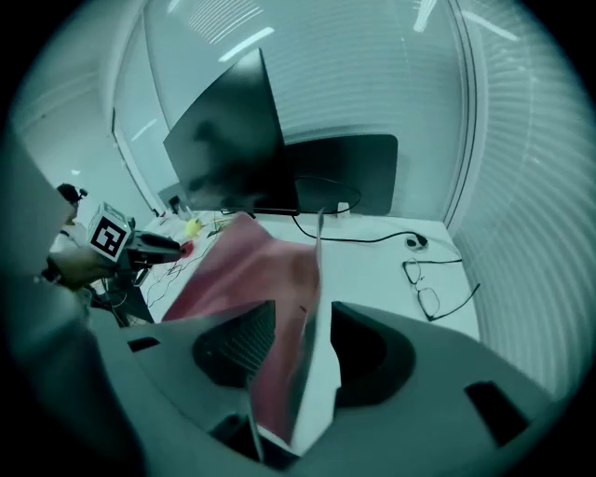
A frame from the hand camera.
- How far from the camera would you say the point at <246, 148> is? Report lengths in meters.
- about 0.363 metres
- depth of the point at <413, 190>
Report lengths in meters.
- about 0.407 metres
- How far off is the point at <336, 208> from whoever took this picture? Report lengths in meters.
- about 0.541 metres
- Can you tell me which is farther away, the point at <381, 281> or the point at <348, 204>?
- the point at <348, 204>
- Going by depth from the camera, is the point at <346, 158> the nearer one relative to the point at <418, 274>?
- no
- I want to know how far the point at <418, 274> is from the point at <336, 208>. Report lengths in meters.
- about 0.365 metres
